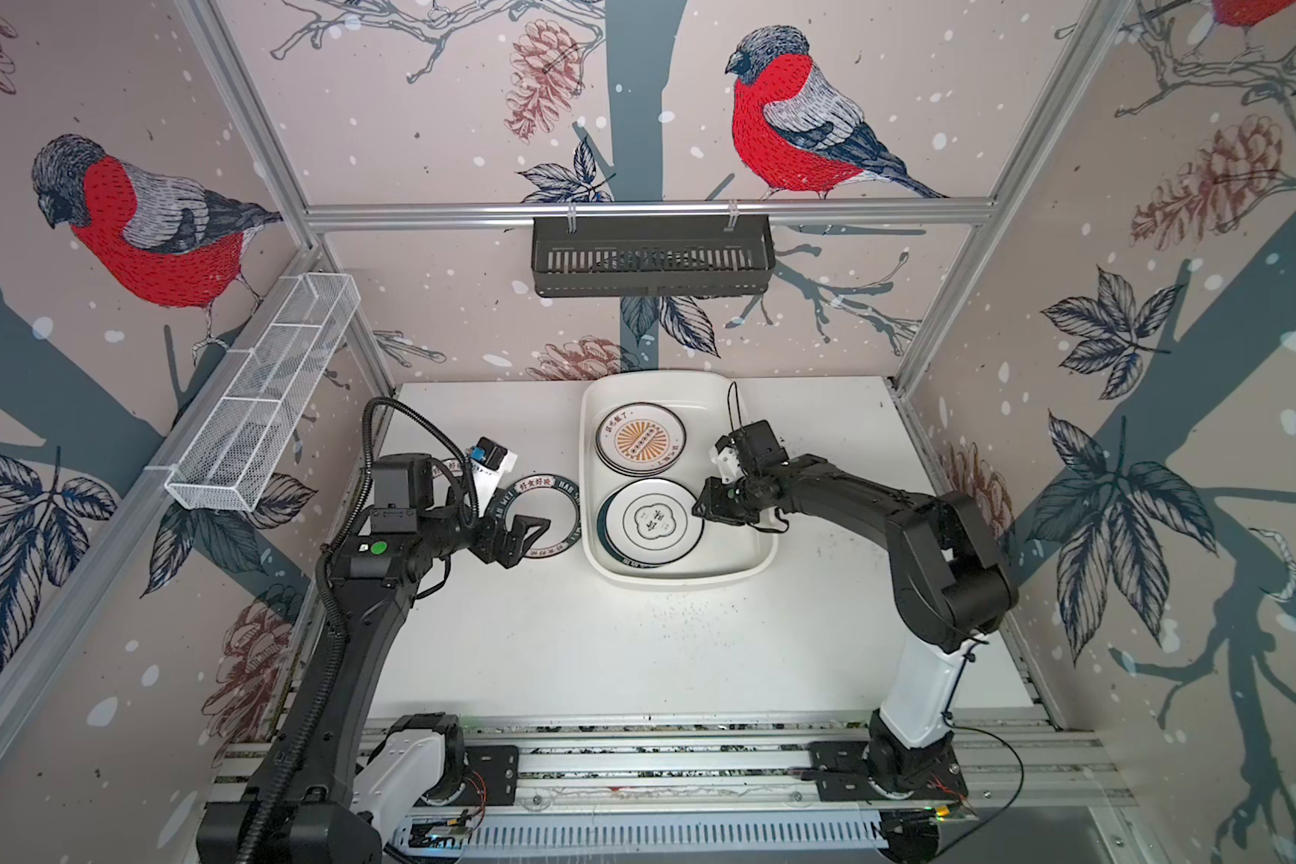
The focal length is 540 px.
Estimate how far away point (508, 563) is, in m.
0.684
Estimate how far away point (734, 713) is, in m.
0.817
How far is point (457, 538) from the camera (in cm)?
64.9
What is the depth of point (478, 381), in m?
1.264
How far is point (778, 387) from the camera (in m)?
1.260
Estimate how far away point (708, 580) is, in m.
0.827
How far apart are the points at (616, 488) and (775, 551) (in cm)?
31.2
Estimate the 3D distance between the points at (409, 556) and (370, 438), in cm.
14.2
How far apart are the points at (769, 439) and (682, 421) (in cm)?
34.6
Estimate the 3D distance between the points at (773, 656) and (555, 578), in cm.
37.5
